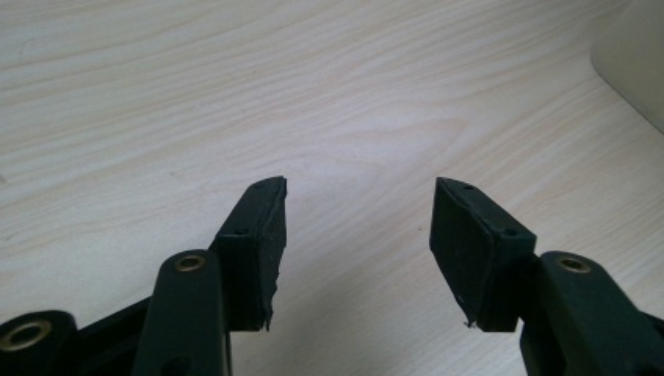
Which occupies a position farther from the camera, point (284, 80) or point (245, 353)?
point (284, 80)

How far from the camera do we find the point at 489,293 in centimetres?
7.6

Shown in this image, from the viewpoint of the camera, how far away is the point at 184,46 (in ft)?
0.62

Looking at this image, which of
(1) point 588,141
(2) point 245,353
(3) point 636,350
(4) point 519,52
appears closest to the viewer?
(3) point 636,350

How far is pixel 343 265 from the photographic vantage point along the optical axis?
0.14 metres

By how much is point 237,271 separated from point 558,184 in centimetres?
16.6

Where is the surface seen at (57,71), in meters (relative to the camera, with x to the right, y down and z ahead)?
(-0.140, -0.060, 0.173)

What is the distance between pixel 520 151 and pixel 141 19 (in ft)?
0.74

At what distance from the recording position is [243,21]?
0.20 meters

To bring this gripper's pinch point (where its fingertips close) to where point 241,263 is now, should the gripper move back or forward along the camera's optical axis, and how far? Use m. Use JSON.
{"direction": "back", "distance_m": 0.038}

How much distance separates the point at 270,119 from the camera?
0.561 ft

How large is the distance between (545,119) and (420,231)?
0.10 meters

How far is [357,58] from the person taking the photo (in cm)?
19.6

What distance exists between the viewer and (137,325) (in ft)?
0.22

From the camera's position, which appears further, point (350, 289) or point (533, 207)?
point (533, 207)

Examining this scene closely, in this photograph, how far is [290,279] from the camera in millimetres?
136

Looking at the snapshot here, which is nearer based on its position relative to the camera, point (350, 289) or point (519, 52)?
point (350, 289)

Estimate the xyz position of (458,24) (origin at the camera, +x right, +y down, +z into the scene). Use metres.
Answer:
(0.083, -0.107, 0.220)

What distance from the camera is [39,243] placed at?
0.437 feet

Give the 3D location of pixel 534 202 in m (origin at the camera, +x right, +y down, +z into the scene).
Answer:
(0.098, 0.008, 0.162)

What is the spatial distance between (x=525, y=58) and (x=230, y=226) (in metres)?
0.22

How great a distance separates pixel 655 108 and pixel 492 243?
19.5 centimetres

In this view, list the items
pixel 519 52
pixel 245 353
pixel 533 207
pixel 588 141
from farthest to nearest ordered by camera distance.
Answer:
pixel 519 52 → pixel 588 141 → pixel 533 207 → pixel 245 353

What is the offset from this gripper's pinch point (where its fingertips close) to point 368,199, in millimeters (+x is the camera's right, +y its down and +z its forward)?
(7, -1, 43)

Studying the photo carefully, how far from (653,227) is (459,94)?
0.372ft

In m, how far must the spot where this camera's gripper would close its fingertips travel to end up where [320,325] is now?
0.05

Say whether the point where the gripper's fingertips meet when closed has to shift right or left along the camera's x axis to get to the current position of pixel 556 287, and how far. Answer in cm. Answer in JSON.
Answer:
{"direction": "right", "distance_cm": 3.1}
